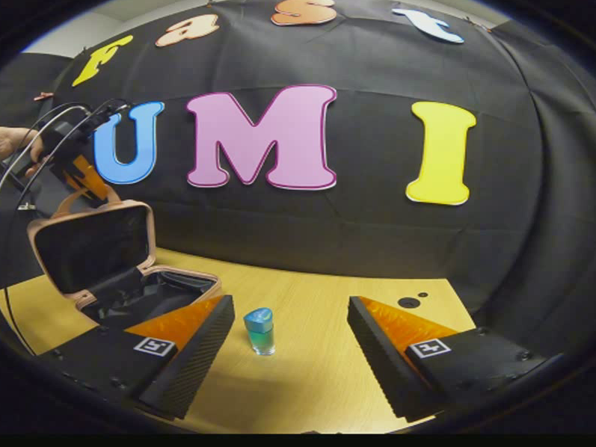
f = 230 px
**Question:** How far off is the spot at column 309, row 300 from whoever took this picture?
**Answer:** 51.2 cm

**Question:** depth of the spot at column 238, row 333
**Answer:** 37.8 cm

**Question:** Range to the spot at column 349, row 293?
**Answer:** 53.8 cm

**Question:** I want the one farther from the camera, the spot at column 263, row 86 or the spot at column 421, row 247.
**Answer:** the spot at column 421, row 247

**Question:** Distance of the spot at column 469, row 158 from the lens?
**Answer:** 40.7 cm

